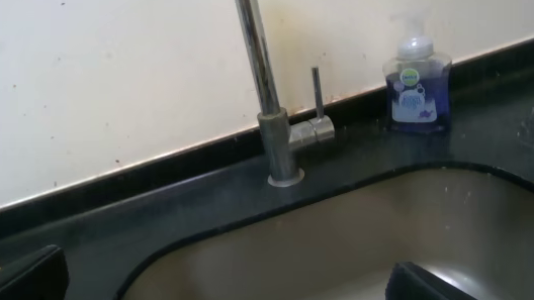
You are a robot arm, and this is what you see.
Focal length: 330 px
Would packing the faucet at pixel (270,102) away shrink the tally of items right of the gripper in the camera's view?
Yes

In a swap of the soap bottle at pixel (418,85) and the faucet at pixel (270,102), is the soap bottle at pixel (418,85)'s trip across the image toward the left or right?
Left

